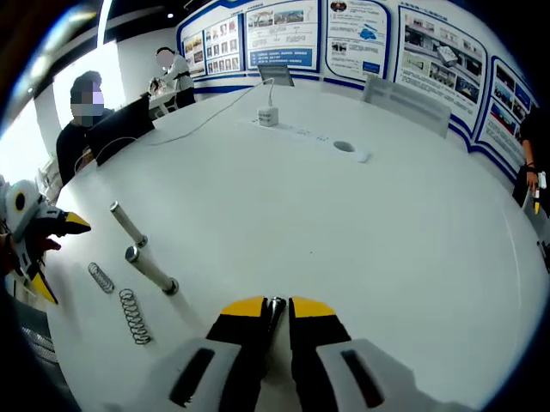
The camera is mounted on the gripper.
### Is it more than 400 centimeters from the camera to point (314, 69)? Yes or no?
no

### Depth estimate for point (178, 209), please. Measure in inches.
7.5

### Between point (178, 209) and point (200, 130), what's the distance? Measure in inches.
10.4

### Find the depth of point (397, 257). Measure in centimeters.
14.6

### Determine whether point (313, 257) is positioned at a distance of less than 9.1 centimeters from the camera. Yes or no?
no

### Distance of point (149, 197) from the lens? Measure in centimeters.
20.7

